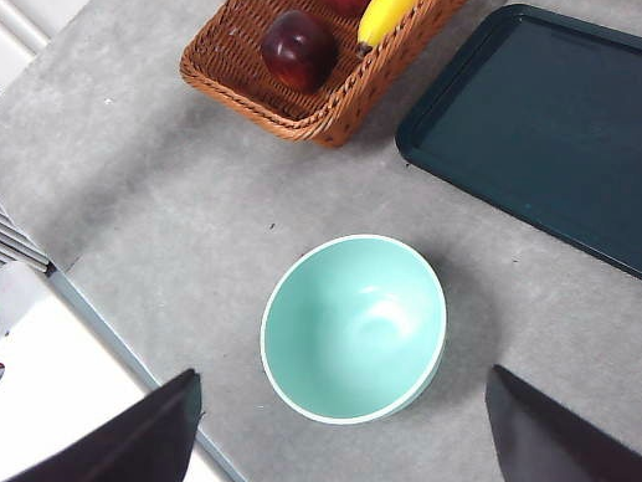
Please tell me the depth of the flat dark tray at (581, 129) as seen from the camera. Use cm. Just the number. 39.2
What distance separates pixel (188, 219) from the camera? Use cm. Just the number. 51.2
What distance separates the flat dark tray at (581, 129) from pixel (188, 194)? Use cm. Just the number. 33.8
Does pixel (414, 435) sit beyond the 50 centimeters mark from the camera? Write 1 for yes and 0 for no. 0
